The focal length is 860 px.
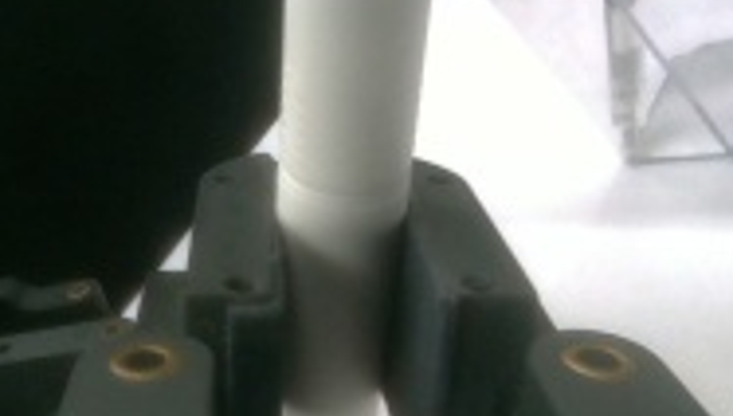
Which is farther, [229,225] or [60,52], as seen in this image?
[60,52]

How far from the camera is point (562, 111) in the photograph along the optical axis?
1.184 ft

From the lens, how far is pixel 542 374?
0.233 feet

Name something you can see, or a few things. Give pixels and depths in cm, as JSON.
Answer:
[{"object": "white pen", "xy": [350, 182], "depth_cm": 8.5}]

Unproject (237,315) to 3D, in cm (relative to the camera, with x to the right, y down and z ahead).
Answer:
(-1.1, 0.9, 7.4)

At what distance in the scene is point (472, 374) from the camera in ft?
0.256

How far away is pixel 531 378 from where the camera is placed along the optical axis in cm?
7.2

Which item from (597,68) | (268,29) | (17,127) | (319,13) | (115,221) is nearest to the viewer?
(319,13)

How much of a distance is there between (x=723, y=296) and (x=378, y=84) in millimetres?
193

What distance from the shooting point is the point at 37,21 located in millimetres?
1233

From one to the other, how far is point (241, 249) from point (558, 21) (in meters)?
0.204

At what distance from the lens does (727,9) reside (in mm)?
231

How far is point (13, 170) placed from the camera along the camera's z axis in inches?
48.33

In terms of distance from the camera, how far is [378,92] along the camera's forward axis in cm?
8.2

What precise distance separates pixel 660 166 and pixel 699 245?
0.140 feet

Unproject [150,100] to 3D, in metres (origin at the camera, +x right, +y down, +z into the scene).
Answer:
(-0.348, -0.174, 1.335)

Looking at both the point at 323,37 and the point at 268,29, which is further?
the point at 268,29
